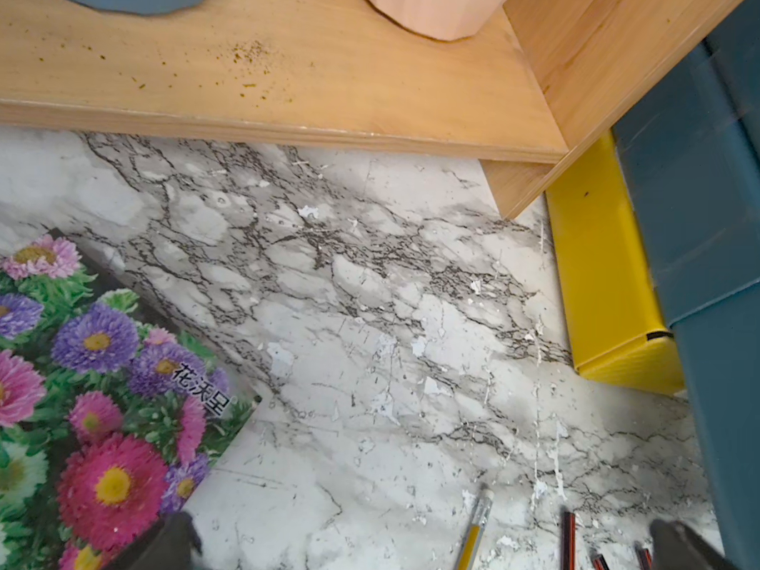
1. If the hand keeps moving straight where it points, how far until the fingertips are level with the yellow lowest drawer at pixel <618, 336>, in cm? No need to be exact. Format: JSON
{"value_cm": 18}
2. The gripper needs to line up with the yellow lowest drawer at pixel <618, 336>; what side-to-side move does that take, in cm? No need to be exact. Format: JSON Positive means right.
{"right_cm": 12}
